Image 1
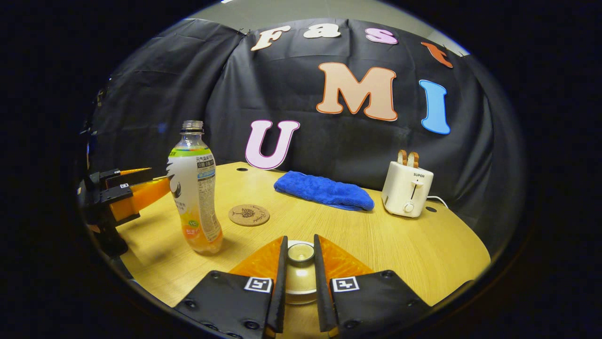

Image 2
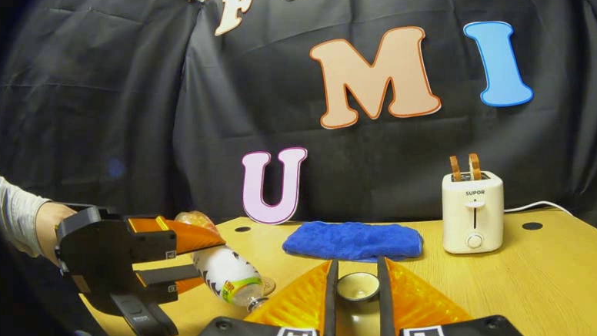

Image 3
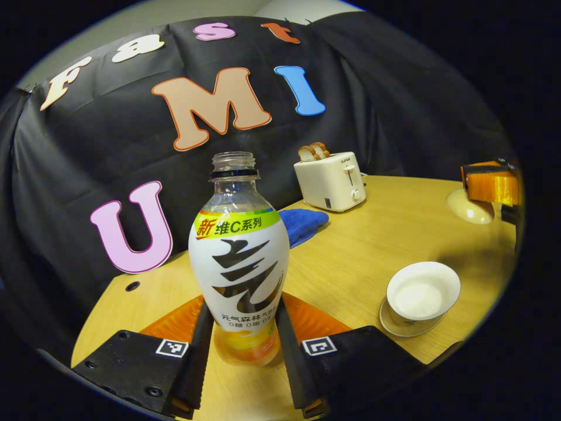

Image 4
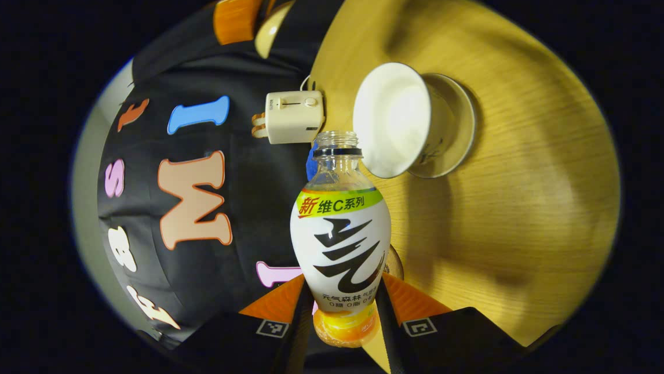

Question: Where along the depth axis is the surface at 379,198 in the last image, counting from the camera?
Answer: 9.2 cm

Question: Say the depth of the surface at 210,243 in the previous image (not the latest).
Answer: 7.7 cm

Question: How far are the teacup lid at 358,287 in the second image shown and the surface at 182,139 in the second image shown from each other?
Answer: 123.9 cm

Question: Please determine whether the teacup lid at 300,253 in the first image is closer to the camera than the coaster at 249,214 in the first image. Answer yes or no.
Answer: yes

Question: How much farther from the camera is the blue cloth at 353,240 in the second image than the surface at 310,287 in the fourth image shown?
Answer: 43.5 cm

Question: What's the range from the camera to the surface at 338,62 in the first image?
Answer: 54.4 cm

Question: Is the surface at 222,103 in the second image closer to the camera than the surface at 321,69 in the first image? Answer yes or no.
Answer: no

